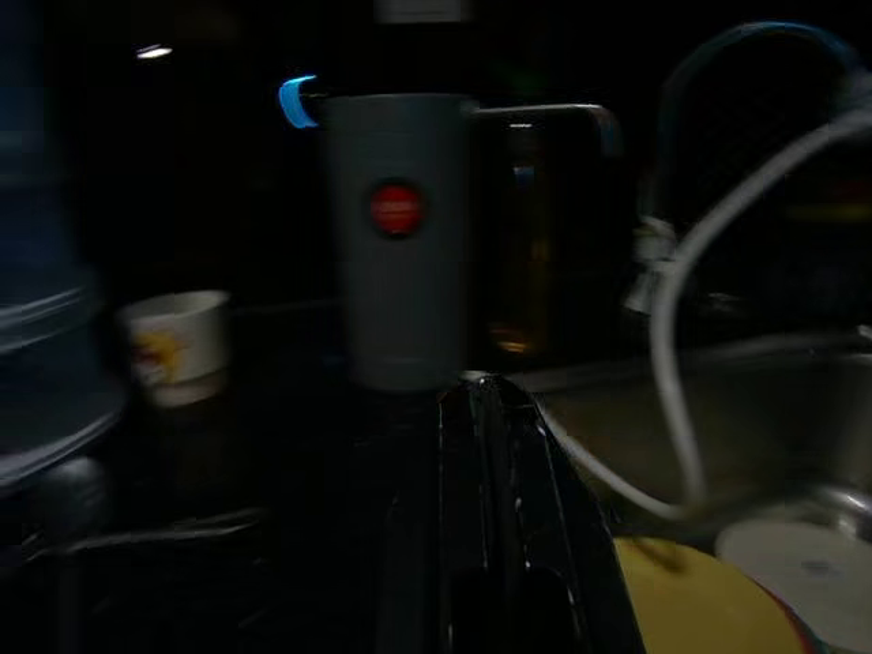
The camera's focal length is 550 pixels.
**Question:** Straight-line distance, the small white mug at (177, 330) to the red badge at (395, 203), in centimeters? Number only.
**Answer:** 20.0

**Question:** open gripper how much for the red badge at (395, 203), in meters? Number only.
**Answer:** 0.039

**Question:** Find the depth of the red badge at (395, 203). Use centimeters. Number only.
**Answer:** 41.9

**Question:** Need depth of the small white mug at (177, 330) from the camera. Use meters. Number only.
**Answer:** 0.434

